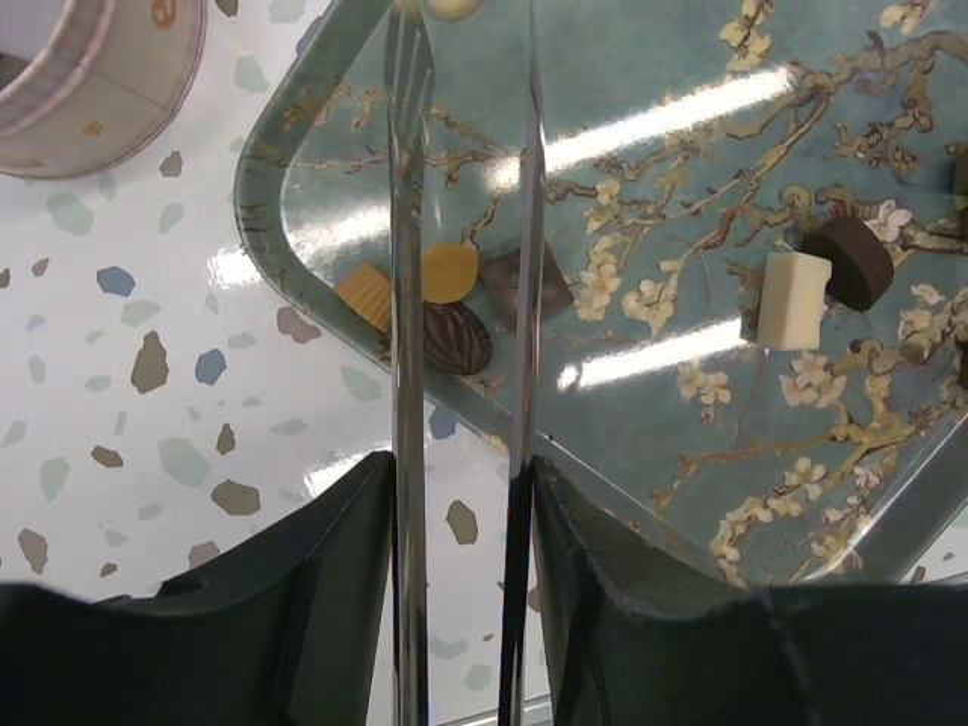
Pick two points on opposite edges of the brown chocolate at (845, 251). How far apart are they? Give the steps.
Real size ≈ 3.3 cm
Edge pixels: (827, 223), (876, 300)
Apparent size = sqrt((876 - 827)^2 + (300 - 223)^2) = 91 px
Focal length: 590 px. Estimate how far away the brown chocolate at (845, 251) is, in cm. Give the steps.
Distance = focal length * real size / apparent size = 590 * 3.3 / 91 = 21.4 cm
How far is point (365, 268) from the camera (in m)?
0.221
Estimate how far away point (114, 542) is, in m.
0.256
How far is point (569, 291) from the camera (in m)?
0.216
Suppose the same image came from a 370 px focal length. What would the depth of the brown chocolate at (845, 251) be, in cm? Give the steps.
Distance = focal length * real size / apparent size = 370 * 3.3 / 91 = 13.4 cm
